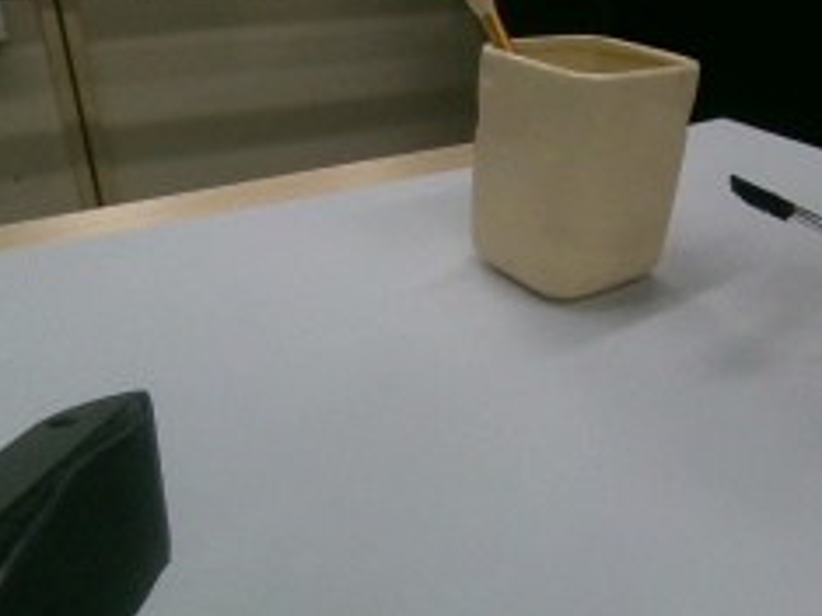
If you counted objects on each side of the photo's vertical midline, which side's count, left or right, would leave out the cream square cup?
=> left
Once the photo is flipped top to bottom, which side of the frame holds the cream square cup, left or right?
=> right
